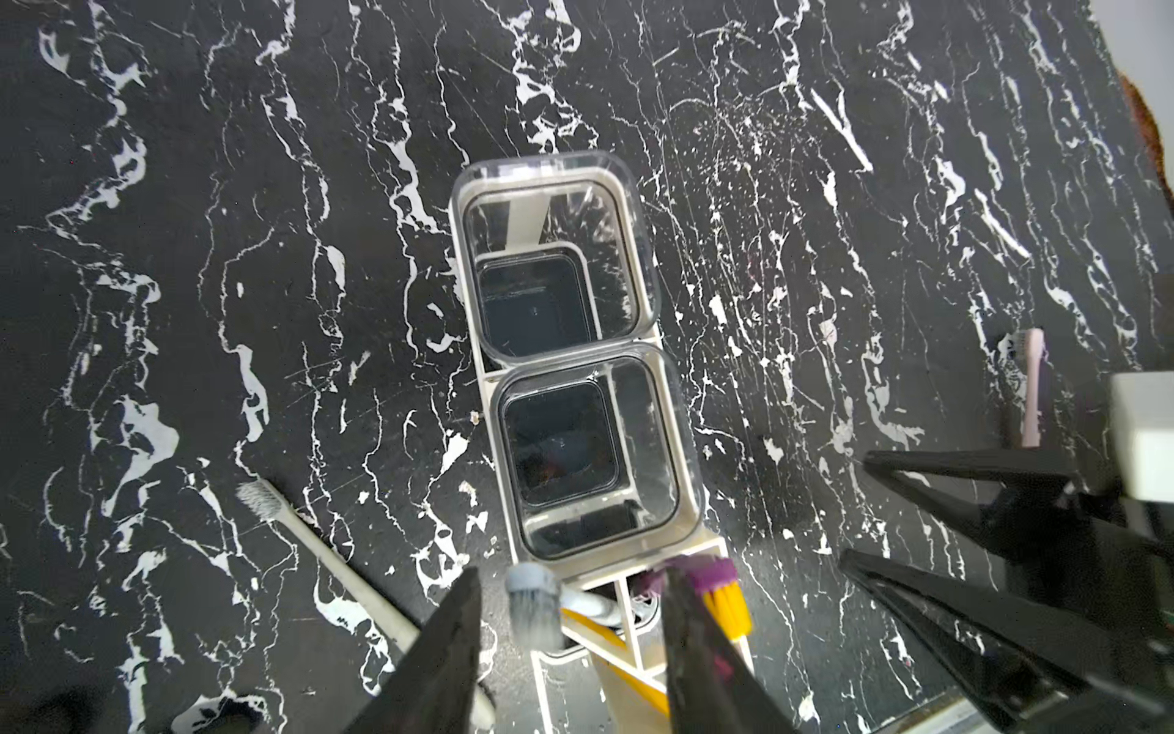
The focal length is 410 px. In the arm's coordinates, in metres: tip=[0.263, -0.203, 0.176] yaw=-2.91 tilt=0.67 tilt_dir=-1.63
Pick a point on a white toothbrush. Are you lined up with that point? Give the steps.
White toothbrush: pixel (331, 559)
Where the gripper would land if lowered vertically: (517, 492)
Error right in the image ≈ -0.101 m
Error up in the image ≈ -0.029 m
Image right, in the arm's axes = (cos(yaw), sin(yaw)) = (cos(-2.91), sin(-2.91)) = (-0.973, -0.230)
Image up, in the arm's axes = (-sin(yaw), cos(yaw)) = (0.230, -0.973)
Move = error right × image right + error up × image up = -0.101 × (-0.973, -0.230) + (-0.029) × (0.230, -0.973) = (0.092, 0.051) m
Target = tip + move = (0.263, -0.203) + (0.092, 0.051) = (0.355, -0.152) m
Distance to move = √(0.092² + 0.051²) = 0.105 m
Lined up (within 0.02 m)? 0.105 ≥ 0.02, so no
